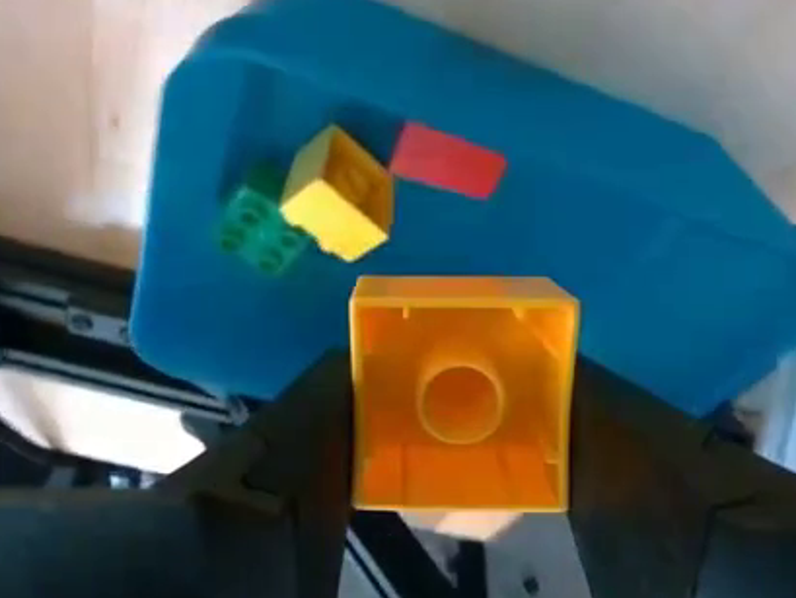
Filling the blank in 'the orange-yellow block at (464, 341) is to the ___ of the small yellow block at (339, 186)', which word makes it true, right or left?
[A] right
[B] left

A

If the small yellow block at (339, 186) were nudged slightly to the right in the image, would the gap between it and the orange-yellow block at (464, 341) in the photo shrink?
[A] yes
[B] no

A

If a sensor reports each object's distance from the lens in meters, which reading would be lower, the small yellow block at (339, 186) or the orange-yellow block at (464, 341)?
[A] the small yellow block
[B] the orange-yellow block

B

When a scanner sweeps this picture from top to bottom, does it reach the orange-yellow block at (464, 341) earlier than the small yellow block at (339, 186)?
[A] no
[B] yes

A

